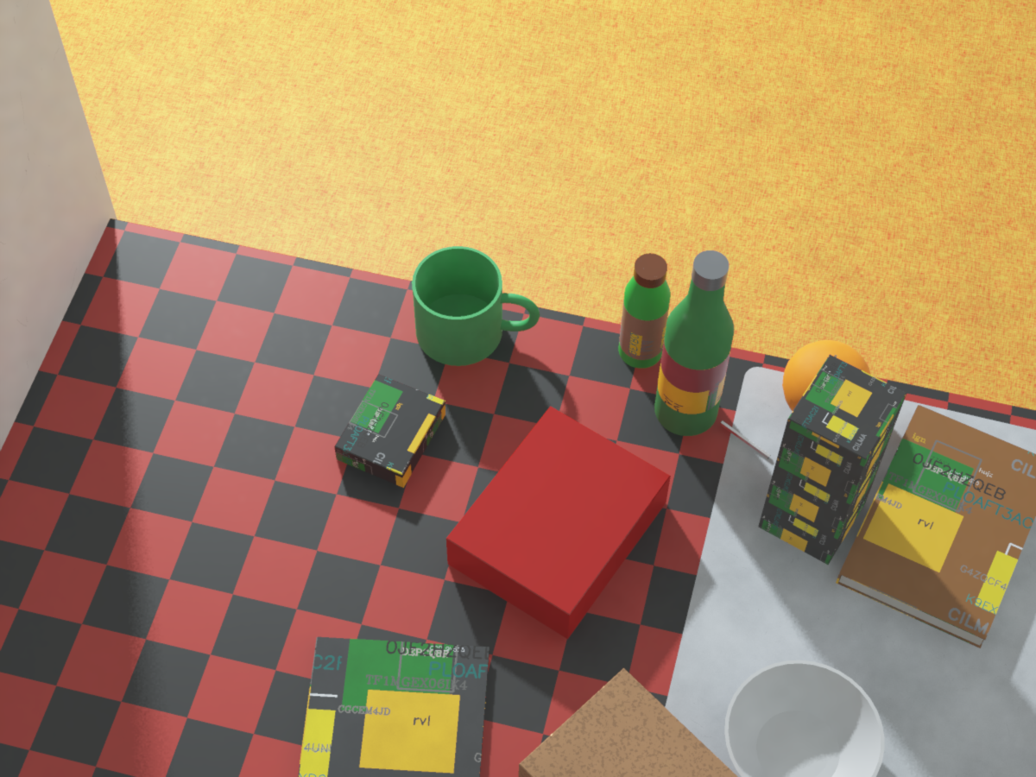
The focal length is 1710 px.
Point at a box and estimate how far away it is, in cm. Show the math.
Pixel: (390, 430)
Edges: (366, 471), (413, 389)
Size in the image = √((413 - 366)² + (471 - 389)²) = 95 px
True size ≈ 9.1 cm
Depth = focal length · true size / size in the image = 1710 · 9.1 / 95 = 163.8 cm
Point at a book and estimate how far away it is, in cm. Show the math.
Pixel: (945, 527)
Edges: (877, 491), (1019, 556)
Size in the image = √((1019 - 877)² + (556 - 491)²) = 156 px
True size ≈ 13.6 cm
Depth = focal length · true size / size in the image = 1710 · 13.6 / 156 = 149.1 cm
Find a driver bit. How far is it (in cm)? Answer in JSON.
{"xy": [745, 439], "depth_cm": 160.1}
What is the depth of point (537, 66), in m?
2.77
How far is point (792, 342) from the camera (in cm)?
249.2
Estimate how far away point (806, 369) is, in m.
1.57
